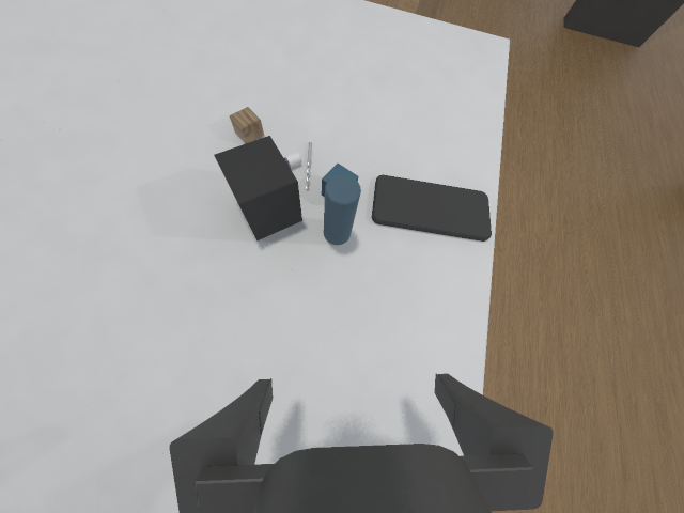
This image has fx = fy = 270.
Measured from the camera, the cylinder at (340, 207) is 234 millimetres away.
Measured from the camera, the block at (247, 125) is 329 millimetres away.
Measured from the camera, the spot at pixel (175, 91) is 378 millimetres away.
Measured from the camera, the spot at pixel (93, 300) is 264 millimetres away.
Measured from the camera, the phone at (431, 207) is 328 millimetres away.
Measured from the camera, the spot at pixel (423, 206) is 327 millimetres away.
